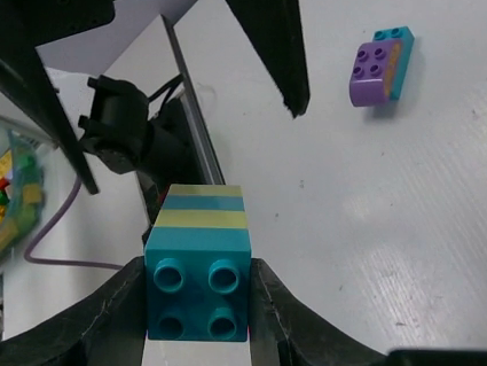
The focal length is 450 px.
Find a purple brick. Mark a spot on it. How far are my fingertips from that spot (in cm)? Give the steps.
Where the fingertips would meet: pixel (199, 266), depth ≈ 14.9 cm
Purple brick: pixel (381, 65), depth ≈ 38.4 cm
Ahead = object depth − fingertip depth = 38.4 − 14.9 = 23.5 cm
Right of the fingertips ≈ 14.7 cm
Down from the fingertips ≈ -14.2 cm
Straight-line distance = √(ahead² + right² + down²) = √(23.5² + 14.7² + (-14.2)²) = 31.1 cm
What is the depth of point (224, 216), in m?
0.160
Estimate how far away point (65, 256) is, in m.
0.720
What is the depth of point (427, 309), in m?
0.336
